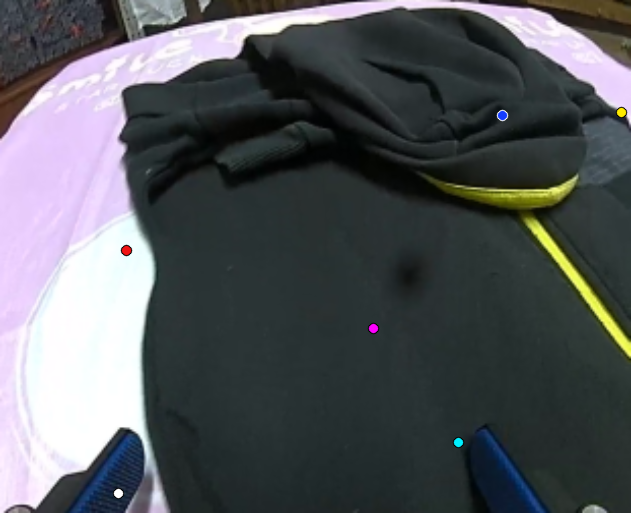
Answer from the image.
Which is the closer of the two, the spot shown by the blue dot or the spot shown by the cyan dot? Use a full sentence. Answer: Comparing the spot shown by the blue dot with the spot shown by the cyan dot, the nearer to the camera is the spot shown by the cyan dot.
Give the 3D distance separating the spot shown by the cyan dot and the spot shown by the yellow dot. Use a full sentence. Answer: The straight-line distance between the spot shown by the cyan dot and the spot shown by the yellow dot is 325 millimeters.
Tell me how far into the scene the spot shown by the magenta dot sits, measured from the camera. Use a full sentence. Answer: Judging by eye, the spot shown by the magenta dot is 143 millimeters from the camera.
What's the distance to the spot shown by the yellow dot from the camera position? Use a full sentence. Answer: Relative to the camera, the spot shown by the yellow dot sits at a depth of 260 millimeters.
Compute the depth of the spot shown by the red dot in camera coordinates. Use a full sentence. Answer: The spot shown by the red dot lies at roughly 191 millimeters from the camera.
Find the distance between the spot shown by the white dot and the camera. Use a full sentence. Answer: Along the camera's viewing axis, the spot shown by the white dot is 84 millimeters out.
